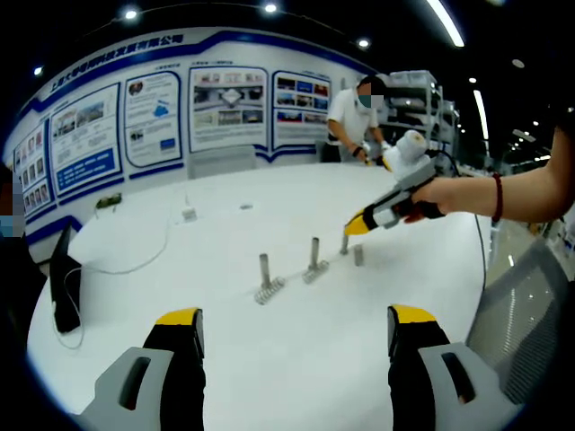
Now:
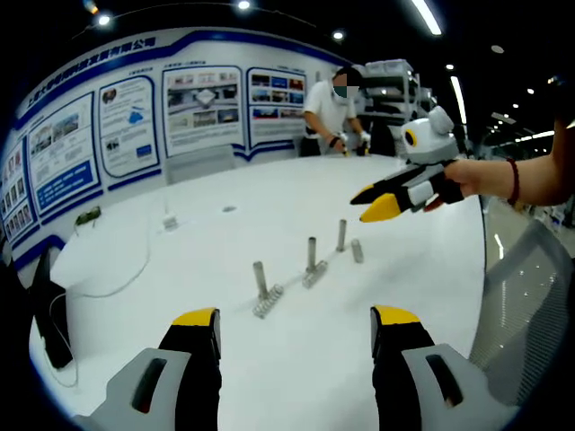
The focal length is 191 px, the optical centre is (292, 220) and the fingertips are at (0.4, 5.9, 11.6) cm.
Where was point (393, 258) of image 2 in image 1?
[393, 264]
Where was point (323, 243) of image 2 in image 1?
[326, 245]
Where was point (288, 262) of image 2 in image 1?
[292, 256]
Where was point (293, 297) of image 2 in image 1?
[293, 290]
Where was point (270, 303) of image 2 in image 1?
[272, 292]
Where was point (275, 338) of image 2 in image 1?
[271, 324]
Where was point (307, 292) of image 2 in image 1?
[307, 287]
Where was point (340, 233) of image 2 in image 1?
[344, 238]
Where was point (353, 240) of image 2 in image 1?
[356, 245]
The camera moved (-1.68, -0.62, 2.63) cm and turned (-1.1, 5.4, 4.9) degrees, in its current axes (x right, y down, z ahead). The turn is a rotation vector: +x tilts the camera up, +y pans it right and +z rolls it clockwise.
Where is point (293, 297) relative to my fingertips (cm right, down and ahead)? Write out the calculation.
Same point in image 1: (293, 290)
Lens distortion: small
With the camera's turn undone = (293, 290) rotated by (1.1, -5.4, -4.9) degrees = (281, 286)
Parallax in x = 281 - 293 = -12 px
Pixels from centre = 281 - 292 = -11 px
Depth = (focal length * move right - pixels from centre * move ahead) / parallax = (191 * (-1.68) - (-11) * 2.63) / (-12) = (-320.88 - (-28.93)) / (-12) = -291.95 / (-12) = 24.3 cm
Right of the camera ~ 0.2 cm
Down from the camera ~ 10.5 cm
From the fingertips = (right, down, depth) - fingertips = (0.2, 10.5, 24.3) - (0.4, 5.9, 11.6) = (-0.2, 4.6, 12.7) cm
Between the fingers? no
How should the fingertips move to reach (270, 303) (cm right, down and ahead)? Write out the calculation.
Same point in image 1: (272, 292)
Lens distortion: too large to triangulate
Estimated depth ~ 23.2 cm
Right of the camera ~ -2.8 cm
Down from the camera ~ 10.8 cm
From the fingertips = (right, down, depth) - fingertips = (-2.8, 10.8, 23.2) - (0.4, 5.9, 11.6) = (-3.2, 4.9, 11.6) cm
Between the fingers? no
